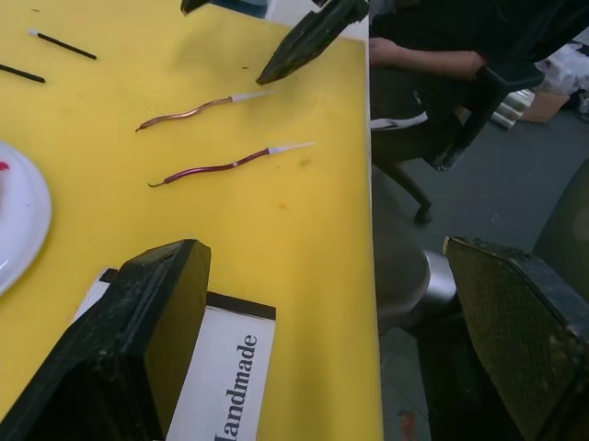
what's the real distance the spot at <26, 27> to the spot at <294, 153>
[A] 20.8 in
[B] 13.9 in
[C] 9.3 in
C
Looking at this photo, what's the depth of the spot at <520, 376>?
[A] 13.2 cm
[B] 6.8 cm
B
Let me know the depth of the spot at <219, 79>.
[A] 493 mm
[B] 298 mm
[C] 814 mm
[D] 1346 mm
B
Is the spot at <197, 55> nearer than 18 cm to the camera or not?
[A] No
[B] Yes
A
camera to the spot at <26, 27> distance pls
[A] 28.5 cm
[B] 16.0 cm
A
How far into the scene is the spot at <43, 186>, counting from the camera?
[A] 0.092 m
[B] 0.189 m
B
